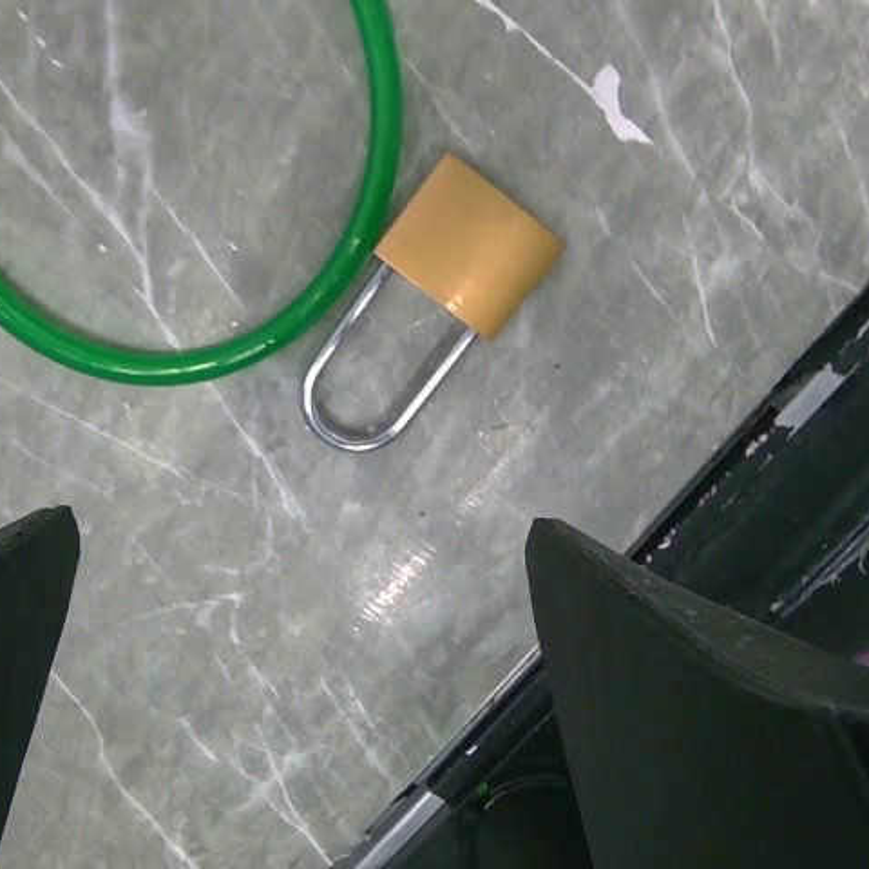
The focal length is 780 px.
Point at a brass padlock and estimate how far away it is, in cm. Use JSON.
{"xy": [471, 248], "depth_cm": 28.3}
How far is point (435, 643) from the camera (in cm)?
34.2
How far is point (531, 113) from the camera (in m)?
0.29
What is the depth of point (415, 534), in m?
0.33
